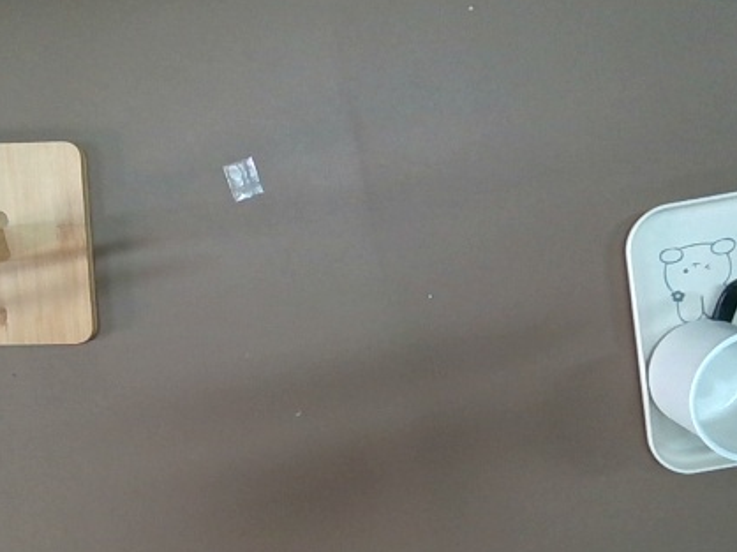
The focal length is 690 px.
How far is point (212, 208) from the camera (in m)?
0.54
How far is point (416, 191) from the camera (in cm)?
53.5
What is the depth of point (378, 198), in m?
0.54
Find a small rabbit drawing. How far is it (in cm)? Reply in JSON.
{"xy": [697, 274], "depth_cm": 53.8}
